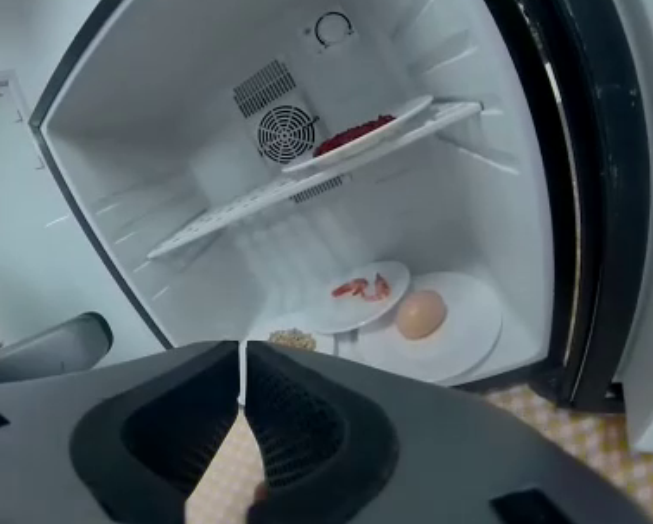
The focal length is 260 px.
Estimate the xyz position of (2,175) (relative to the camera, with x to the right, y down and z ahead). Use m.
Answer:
(-1.574, -0.377, 0.604)

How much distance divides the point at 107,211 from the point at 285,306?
320mm

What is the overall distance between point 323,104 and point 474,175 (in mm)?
199

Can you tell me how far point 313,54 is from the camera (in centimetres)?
27.7

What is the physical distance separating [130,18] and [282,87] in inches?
8.57

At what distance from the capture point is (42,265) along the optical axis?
779mm

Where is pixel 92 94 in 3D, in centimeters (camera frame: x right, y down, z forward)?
(-22.3, -16.5, 15.5)

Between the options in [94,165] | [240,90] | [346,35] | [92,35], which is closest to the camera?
[92,35]

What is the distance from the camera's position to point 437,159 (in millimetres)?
337

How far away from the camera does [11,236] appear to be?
650 millimetres

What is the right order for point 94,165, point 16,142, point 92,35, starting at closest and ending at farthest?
point 92,35 < point 94,165 < point 16,142

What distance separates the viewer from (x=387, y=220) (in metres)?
0.392

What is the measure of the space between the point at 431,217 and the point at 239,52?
350mm

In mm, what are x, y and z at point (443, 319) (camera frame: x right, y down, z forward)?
(127, 62, 291)

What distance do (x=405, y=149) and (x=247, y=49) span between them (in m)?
0.250

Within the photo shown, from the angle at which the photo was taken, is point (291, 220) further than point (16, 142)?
No

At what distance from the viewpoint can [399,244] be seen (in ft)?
1.339

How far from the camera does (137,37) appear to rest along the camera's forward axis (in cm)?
13.1

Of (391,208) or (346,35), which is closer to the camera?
(346,35)

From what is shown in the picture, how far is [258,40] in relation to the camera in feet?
0.855

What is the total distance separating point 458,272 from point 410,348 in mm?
119

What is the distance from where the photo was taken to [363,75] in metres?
0.287
